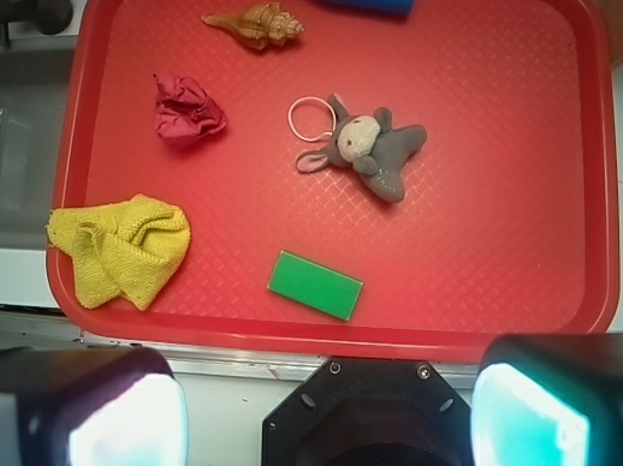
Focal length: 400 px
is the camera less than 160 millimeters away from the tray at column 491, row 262 No
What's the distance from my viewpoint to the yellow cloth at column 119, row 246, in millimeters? 262 millimeters
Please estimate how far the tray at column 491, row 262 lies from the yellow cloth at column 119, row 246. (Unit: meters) 0.261 meters
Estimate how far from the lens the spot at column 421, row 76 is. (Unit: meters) 0.303 meters
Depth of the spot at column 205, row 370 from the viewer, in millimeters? 288 millimeters
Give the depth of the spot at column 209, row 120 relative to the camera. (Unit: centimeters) 28.1 centimeters
